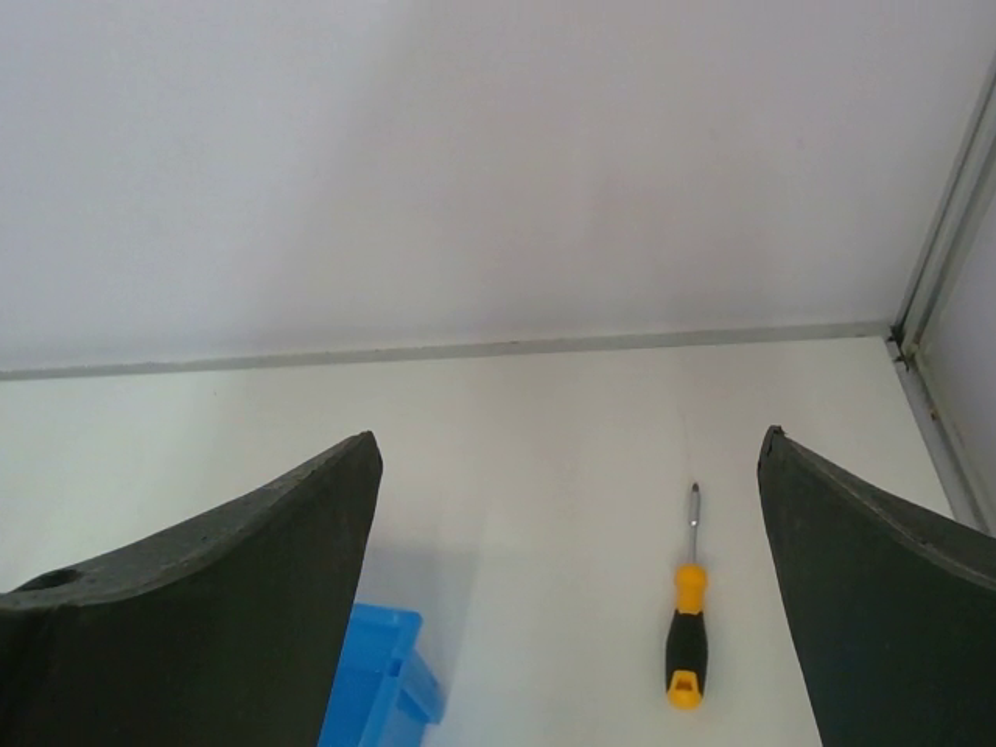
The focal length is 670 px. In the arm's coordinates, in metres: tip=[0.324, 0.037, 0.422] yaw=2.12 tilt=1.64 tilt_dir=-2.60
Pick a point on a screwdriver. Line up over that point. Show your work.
Screwdriver: pixel (685, 624)
Spot straight below the gripper: below the image
Offset right in the image ≈ 0.048 m
Offset up in the image ≈ 0.111 m
Image right, in the arm's axes = (cos(yaw), sin(yaw)) = (cos(2.12), sin(2.12)) = (-0.522, 0.853)
Image up, in the arm's axes = (-sin(yaw), cos(yaw)) = (-0.853, -0.522)
Move = offset right * image right + offset up * image up = 0.048 * (-0.522, 0.853) + 0.111 * (-0.853, -0.522) = (-0.120, -0.017) m
Target = tip + move = (0.324, 0.037) + (-0.120, -0.017) = (0.204, 0.020) m
Distance to move = sqrt((-0.120)^2 + (-0.017)^2) = 0.121 m
Lined up to begin with (within 0.02 m)? 0.121 >= 0.02, so no
